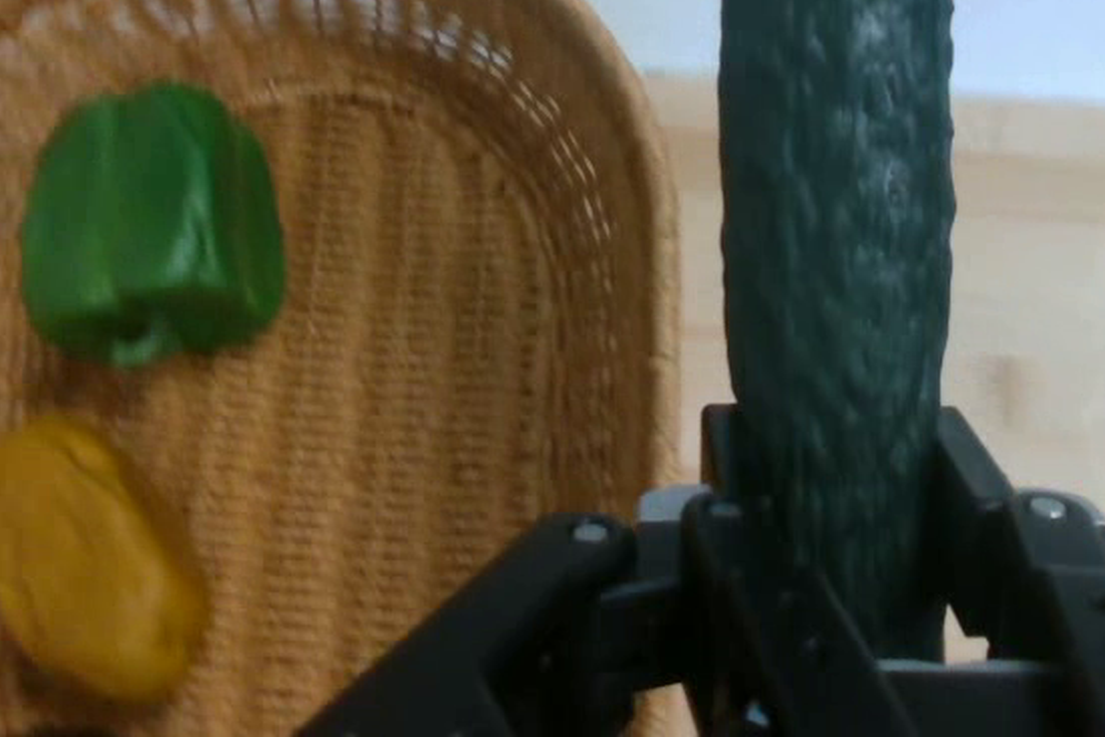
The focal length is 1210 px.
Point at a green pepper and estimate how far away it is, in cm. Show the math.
Position in the image: (153, 246)
Endpoints: (119, 94), (169, 353)
Size in the image = √((169 - 119)² + (353 - 94)²) = 264 px
Real size ≈ 8.2 cm
Depth = focal length × real size / size in the image = 1210 × 8.2 / 264 = 37.6 cm
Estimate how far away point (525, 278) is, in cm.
42.0
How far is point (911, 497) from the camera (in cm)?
15.3
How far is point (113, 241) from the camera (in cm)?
36.1
